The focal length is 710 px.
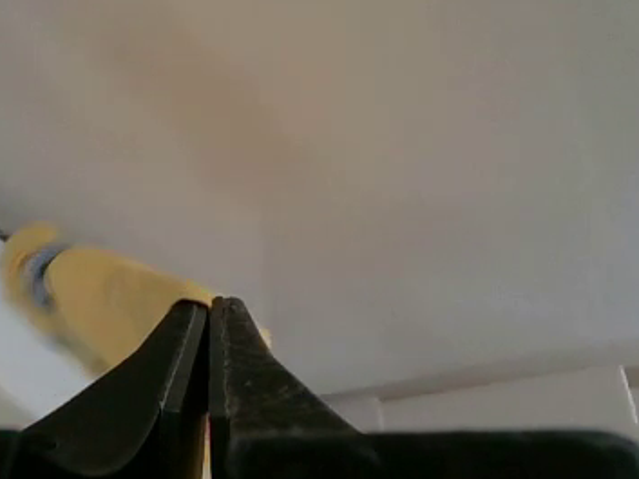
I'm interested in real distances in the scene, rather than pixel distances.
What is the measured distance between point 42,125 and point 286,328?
0.439 metres

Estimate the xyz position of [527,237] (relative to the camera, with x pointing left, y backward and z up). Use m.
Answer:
(-0.186, -0.668, 0.002)

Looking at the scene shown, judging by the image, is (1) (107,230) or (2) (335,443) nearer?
(2) (335,443)

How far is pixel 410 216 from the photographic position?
0.629 meters

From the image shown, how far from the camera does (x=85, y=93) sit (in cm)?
47.0

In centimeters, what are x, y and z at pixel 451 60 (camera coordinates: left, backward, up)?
(-8.2, -45.5, 11.3)

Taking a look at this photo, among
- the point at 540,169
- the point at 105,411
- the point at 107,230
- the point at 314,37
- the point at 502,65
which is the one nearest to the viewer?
the point at 105,411

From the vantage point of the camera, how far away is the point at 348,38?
1.425 ft

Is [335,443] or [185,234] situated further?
[185,234]

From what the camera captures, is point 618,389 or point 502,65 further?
point 618,389

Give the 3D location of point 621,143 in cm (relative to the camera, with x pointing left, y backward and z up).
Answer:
(-21.9, -54.4, 7.0)

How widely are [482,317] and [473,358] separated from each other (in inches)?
5.59

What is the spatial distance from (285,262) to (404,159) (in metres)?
0.201

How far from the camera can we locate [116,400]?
0.087m

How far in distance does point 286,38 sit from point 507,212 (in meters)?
0.283

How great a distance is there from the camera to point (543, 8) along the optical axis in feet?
1.384

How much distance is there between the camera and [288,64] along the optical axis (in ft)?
1.483

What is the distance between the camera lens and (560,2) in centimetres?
41.9

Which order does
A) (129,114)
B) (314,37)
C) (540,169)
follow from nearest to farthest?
(314,37) → (129,114) → (540,169)

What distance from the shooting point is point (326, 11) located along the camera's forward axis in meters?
0.414

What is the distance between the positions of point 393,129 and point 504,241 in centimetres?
21.1

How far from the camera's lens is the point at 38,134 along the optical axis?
510 millimetres

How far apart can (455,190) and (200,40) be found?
0.850ft
